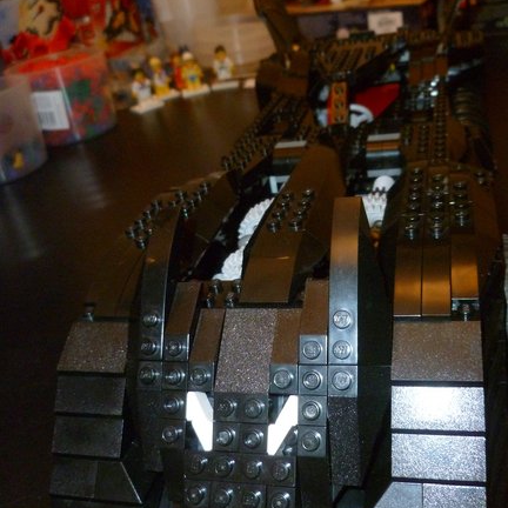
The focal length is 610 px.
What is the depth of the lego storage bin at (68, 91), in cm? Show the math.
Edges: (9, 69), (114, 125)
Actual size ≈ 12.3 cm
Size in pixels = sqrt((114 - 9)^2 + (125 - 69)^2) = 119 px
Distance from the camera = focal length * actual size / size in pixels = 610 * 12.3 / 119 = 63.1 cm
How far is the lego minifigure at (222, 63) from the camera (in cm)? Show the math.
Edges: (222, 45), (221, 81)
Actual size ≈ 4.4 cm
Size in pixels = sqrt((222 - 221)^2 + (81 - 45)^2) = 36 px
Distance from the camera = focal length * actual size / size in pixels = 610 * 4.4 / 36 = 74.6 cm
